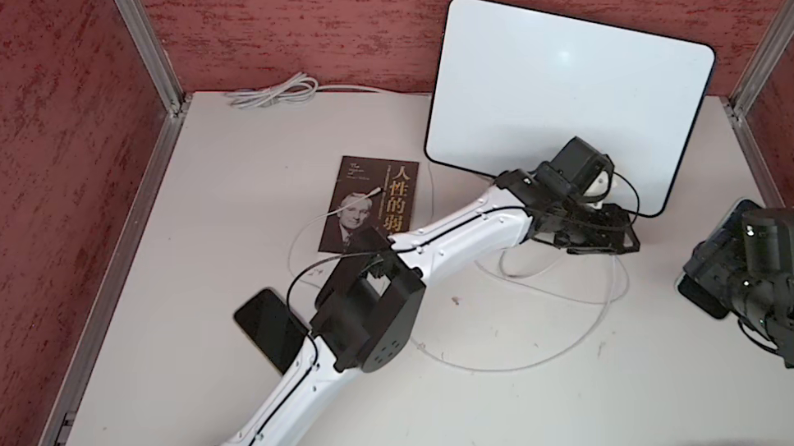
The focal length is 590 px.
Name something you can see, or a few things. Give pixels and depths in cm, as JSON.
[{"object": "bundled white cable", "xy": [296, 88], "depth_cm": 122.4}]
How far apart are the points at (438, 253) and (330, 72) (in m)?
0.699
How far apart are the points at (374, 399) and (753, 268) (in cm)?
53.6
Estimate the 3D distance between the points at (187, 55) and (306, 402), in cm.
81.1
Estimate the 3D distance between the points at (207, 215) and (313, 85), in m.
0.339
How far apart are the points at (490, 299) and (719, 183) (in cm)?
49.9
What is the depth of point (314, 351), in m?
0.614
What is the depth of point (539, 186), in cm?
75.3
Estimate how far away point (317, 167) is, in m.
1.120
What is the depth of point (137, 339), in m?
0.903
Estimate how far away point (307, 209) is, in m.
1.039
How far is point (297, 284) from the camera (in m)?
0.565
